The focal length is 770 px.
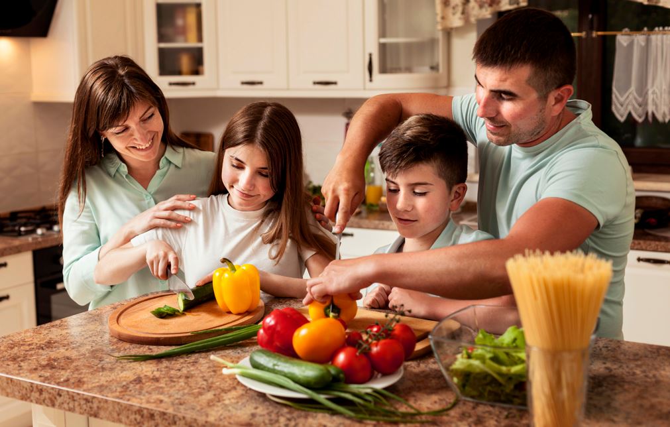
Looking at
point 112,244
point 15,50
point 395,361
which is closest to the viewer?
point 395,361

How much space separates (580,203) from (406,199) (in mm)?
436

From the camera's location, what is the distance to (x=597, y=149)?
161 centimetres

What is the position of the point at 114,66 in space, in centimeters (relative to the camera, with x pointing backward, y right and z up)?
(-217, -62, 41)

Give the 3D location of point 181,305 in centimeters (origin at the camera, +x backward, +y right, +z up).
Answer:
(-178, -35, -21)

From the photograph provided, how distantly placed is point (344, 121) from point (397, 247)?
7.99 ft

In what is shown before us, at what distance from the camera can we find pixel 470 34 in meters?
3.93

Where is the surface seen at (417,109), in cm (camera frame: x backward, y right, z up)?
(-213, 23, 29)

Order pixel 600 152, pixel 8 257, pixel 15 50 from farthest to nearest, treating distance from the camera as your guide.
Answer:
1. pixel 15 50
2. pixel 8 257
3. pixel 600 152

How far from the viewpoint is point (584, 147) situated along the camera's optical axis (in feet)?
5.38

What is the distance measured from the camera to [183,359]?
5.03 ft

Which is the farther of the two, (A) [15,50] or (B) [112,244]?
(A) [15,50]

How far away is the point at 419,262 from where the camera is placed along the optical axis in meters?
1.43

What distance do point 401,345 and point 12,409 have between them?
2.59 meters

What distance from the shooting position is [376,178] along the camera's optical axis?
13.9 feet

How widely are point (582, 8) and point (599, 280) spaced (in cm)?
296

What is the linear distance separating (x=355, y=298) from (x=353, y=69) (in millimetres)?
2448

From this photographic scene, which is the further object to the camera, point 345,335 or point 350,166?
point 350,166

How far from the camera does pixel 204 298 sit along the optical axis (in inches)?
72.6

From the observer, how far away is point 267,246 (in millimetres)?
2080

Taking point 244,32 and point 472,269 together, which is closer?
point 472,269

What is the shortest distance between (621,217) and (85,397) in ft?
3.70

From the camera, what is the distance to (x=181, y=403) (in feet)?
4.30
